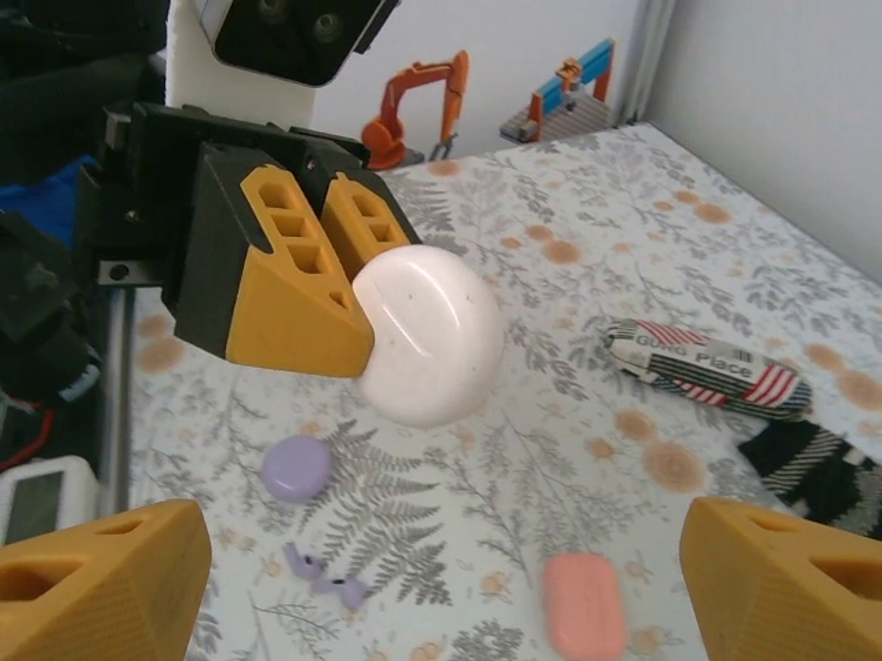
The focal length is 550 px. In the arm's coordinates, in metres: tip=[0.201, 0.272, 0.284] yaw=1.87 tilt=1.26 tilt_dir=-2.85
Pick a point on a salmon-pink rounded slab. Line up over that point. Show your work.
Salmon-pink rounded slab: pixel (586, 605)
Spot straight below the gripper: below the picture
Offset right in the picture ≈ 0.086 m
Offset up in the picture ≈ 0.071 m
Picture right, in the arm's axes = (cos(yaw), sin(yaw)) = (cos(1.87), sin(1.87)) = (-0.295, 0.956)
Picture up, in the arm's axes = (-sin(yaw), cos(yaw)) = (-0.956, -0.295)
Move = offset right × picture right + offset up × picture up = 0.086 × (-0.295, 0.956) + 0.071 × (-0.956, -0.295) = (-0.093, 0.061) m
Goal = tip + move = (0.201, 0.272) + (-0.093, 0.061) = (0.108, 0.333) m
Distance to move = √((-0.093)² + 0.061²) = 0.111 m
Lined up to begin with (within 0.02 m)? 0.111 ≥ 0.02, so no
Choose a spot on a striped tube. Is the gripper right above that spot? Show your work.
Striped tube: pixel (704, 371)
Spot straight below the gripper: below the picture
Offset right in the picture ≈ 0.209 m
Offset up in the picture ≈ 0.238 m
Picture right, in the arm's axes = (cos(yaw), sin(yaw)) = (cos(1.87), sin(1.87)) = (-0.295, 0.956)
Picture up, in the arm's axes = (-sin(yaw), cos(yaw)) = (-0.956, -0.295)
Move = offset right × picture right + offset up × picture up = 0.209 × (-0.295, 0.956) + 0.238 × (-0.956, -0.295) = (-0.289, 0.130) m
Goal = tip + move = (0.201, 0.272) + (-0.289, 0.130) = (-0.088, 0.402) m
Distance to move = √((-0.289)² + 0.130²) = 0.317 m
Lined up (within 0.02 m)? 0.317 ≥ 0.02, so no
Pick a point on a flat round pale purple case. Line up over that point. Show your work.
Flat round pale purple case: pixel (295, 468)
Spot straight below the gripper: below the picture
Offset right in the picture ≈ -0.102 m
Offset up in the picture ≈ 0.167 m
Picture right, in the arm's axes = (cos(yaw), sin(yaw)) = (cos(1.87), sin(1.87)) = (-0.295, 0.956)
Picture up, in the arm's axes = (-sin(yaw), cos(yaw)) = (-0.956, -0.295)
Move = offset right × picture right + offset up × picture up = -0.102 × (-0.295, 0.956) + 0.167 × (-0.956, -0.295) = (-0.130, -0.147) m
Goal = tip + move = (0.201, 0.272) + (-0.130, -0.147) = (0.071, 0.125) m
Distance to move = √((-0.130)² + (-0.147)²) = 0.196 m
Lined up to begin with (within 0.02 m)? 0.196 ≥ 0.02, so no
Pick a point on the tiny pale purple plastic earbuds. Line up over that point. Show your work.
Tiny pale purple plastic earbuds: pixel (327, 574)
Spot straight below the gripper: below the picture
Offset right in the picture ≈ -0.072 m
Offset up in the picture ≈ 0.098 m
Picture right, in the arm's axes = (cos(yaw), sin(yaw)) = (cos(1.87), sin(1.87)) = (-0.295, 0.956)
Picture up, in the arm's axes = (-sin(yaw), cos(yaw)) = (-0.956, -0.295)
Move = offset right × picture right + offset up × picture up = -0.072 × (-0.295, 0.956) + 0.098 × (-0.956, -0.295) = (-0.072, -0.098) m
Goal = tip + move = (0.201, 0.272) + (-0.072, -0.098) = (0.129, 0.174) m
Distance to move = √((-0.072)² + (-0.098)²) = 0.122 m
Lined up to begin with (within 0.02 m)? 0.122 ≥ 0.02, so no
